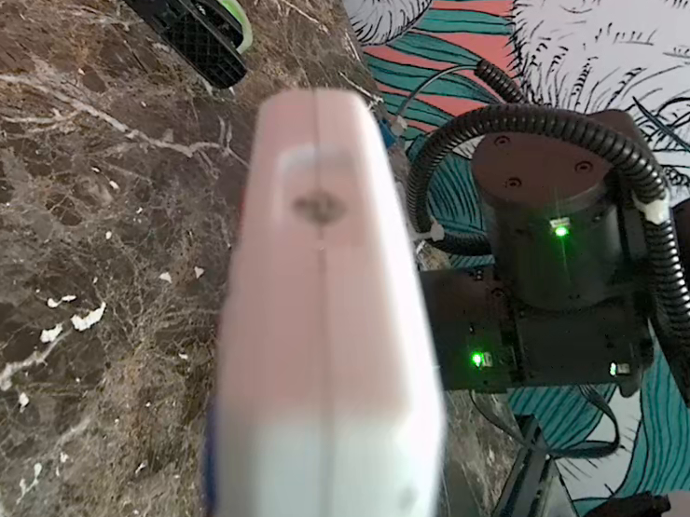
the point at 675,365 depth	28 cm
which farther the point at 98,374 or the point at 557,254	The point at 98,374
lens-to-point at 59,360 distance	28 cm
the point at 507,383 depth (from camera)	32 cm
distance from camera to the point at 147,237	34 cm
